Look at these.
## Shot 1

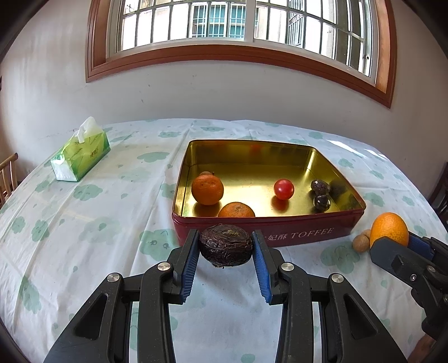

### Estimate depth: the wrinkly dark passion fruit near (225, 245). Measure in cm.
10.1 centimetres

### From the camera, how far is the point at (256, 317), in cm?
11.8 centimetres

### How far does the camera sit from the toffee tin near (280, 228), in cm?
15.7 centimetres

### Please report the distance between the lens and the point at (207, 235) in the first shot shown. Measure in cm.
10.9 centimetres

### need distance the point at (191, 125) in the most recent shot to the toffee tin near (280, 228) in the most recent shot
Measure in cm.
42.4 centimetres

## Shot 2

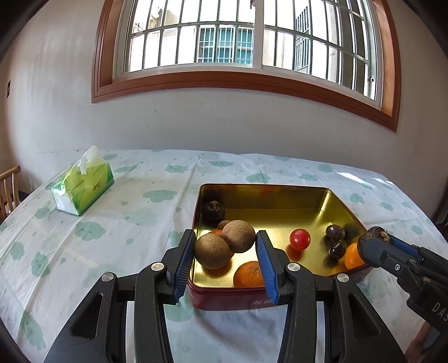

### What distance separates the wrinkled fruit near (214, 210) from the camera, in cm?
25.4 centimetres

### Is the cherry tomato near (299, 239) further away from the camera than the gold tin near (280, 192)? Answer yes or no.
no

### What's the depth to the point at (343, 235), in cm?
21.4 centimetres

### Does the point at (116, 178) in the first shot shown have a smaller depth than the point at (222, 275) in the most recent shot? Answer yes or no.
no

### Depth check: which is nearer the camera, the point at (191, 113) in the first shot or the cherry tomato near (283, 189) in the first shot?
the cherry tomato near (283, 189) in the first shot

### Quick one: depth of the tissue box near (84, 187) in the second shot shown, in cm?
24.6 centimetres

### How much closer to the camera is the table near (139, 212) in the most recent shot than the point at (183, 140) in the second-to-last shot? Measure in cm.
12.9 centimetres

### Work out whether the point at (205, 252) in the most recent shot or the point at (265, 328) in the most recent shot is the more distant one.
the point at (265, 328) in the most recent shot

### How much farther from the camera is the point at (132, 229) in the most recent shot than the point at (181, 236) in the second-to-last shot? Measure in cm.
7.2 centimetres

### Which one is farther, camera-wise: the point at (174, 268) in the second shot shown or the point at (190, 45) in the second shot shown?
the point at (190, 45) in the second shot shown

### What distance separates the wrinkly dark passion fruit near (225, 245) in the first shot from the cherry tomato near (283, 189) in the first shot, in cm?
15.5 centimetres

